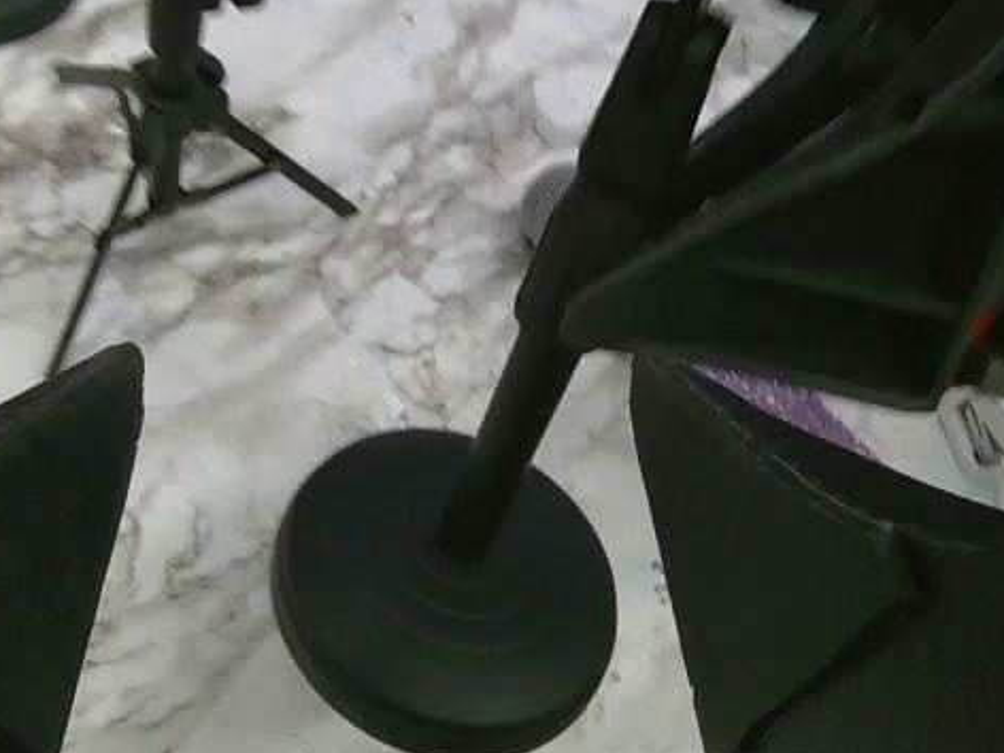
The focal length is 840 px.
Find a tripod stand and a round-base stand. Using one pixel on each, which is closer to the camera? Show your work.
Tripod stand: pixel (173, 96), depth ≈ 30.5 cm
Round-base stand: pixel (452, 660), depth ≈ 23.7 cm
Comparison: 23.7 < 30.5
Closer to the camera: round-base stand
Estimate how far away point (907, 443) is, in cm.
45.7
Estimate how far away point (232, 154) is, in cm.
41.6
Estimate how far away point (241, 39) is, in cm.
45.0
